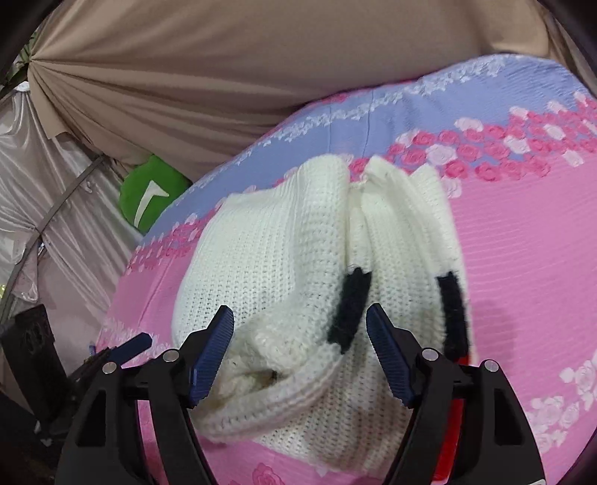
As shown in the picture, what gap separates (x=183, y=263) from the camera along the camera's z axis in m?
0.418

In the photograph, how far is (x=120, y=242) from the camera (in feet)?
2.518

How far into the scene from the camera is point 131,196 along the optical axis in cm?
74.3

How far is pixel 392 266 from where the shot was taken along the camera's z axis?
0.150 m

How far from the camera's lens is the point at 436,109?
0.246 metres

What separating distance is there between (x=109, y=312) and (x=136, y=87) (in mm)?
794

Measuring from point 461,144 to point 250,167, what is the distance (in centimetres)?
39.7

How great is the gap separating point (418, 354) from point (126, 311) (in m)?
0.705

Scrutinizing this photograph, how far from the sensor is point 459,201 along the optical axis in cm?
17.4

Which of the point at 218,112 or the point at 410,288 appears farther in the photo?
the point at 218,112

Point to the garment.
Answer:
(276, 269)

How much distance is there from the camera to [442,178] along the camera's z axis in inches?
7.75

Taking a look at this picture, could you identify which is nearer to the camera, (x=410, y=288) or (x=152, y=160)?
(x=410, y=288)

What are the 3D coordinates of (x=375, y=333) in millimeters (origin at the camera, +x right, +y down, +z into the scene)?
(35, 39, 98)

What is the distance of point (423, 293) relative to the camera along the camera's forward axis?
12.7 centimetres

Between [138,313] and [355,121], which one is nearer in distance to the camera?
[355,121]

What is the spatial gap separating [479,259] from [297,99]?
1.687 ft

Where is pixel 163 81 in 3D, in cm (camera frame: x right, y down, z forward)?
(-35.5, -43.7, 39.5)
